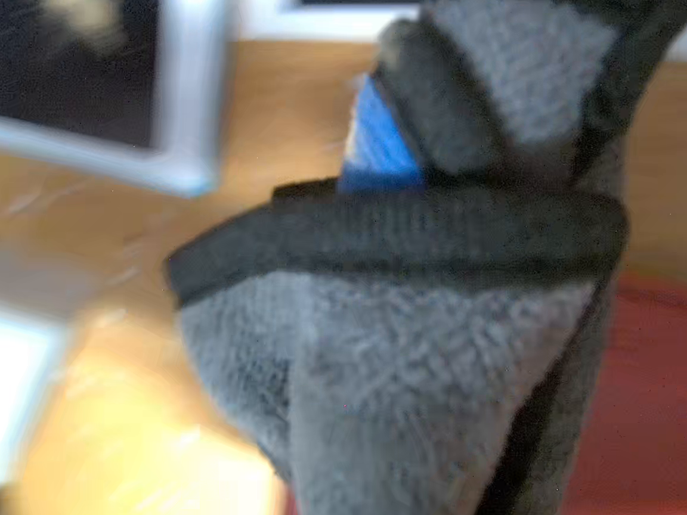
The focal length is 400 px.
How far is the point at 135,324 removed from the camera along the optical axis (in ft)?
0.694

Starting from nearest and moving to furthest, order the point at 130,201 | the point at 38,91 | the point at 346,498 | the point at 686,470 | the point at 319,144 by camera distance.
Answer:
the point at 346,498 < the point at 686,470 < the point at 319,144 < the point at 130,201 < the point at 38,91

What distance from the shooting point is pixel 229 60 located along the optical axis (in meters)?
0.170

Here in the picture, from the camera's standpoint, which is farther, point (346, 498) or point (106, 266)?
point (106, 266)

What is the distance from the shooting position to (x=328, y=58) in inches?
5.86

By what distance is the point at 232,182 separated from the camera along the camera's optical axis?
174 millimetres

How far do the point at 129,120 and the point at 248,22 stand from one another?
80mm

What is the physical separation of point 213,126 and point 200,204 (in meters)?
0.032

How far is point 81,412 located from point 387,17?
0.261 metres

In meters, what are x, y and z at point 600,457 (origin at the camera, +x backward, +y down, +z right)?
(-0.115, 0.055, 0.076)

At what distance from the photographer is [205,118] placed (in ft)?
0.574

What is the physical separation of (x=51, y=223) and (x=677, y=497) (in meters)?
0.306

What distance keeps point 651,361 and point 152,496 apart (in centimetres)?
23.7

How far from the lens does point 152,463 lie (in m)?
0.216

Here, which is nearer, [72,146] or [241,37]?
[241,37]

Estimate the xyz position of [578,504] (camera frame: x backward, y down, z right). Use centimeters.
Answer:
(-11.8, 7.0, 7.1)

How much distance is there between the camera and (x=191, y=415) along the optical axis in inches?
7.75

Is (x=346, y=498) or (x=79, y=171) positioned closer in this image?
(x=346, y=498)

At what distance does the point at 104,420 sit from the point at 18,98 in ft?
0.602

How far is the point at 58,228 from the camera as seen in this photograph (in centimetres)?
23.7

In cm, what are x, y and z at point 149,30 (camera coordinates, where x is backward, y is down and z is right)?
(-18.7, -9.6, -8.8)

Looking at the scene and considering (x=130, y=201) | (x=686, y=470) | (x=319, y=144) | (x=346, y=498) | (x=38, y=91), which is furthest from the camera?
(x=38, y=91)

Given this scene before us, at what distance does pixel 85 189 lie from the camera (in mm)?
222
